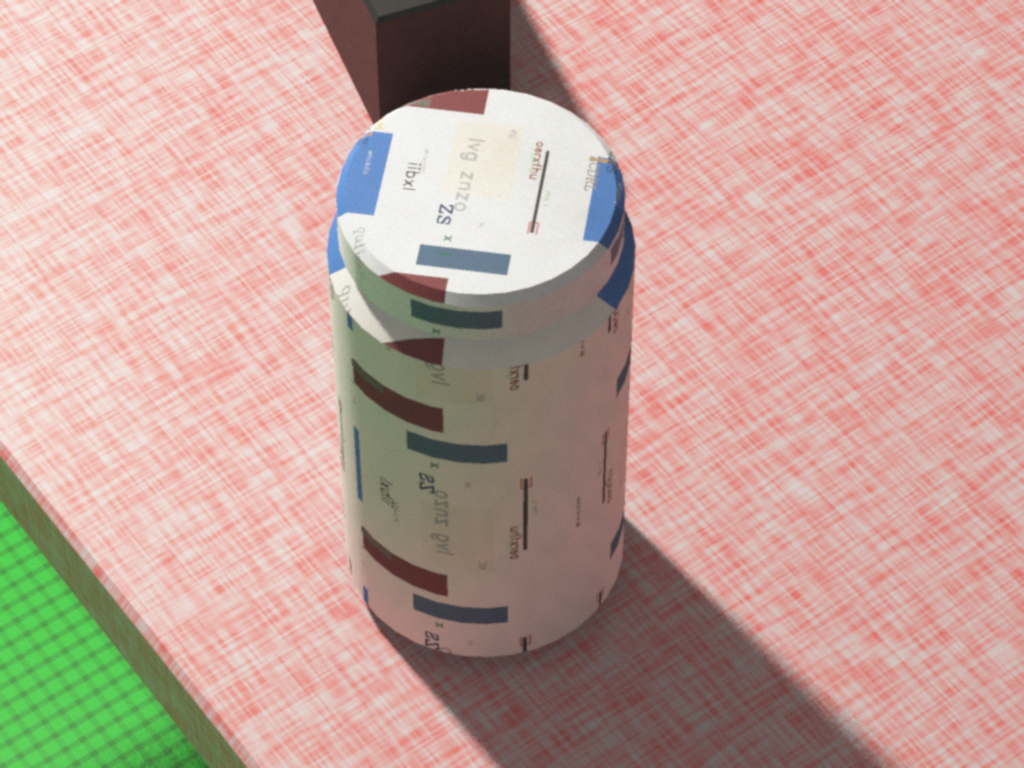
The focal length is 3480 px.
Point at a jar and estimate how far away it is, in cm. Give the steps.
Position in the image: (482, 369)
Opposite edges: (334, 373), (629, 373)
Size in the image = 629 - 334 = 295 px
Actual size ~ 6.7 cm
Distance from the camera = focal length * actual size / size in the image = 3480 * 6.7 / 295 = 79.0 cm
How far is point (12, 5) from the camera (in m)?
0.98
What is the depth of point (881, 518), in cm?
87.5
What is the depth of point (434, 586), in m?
0.82
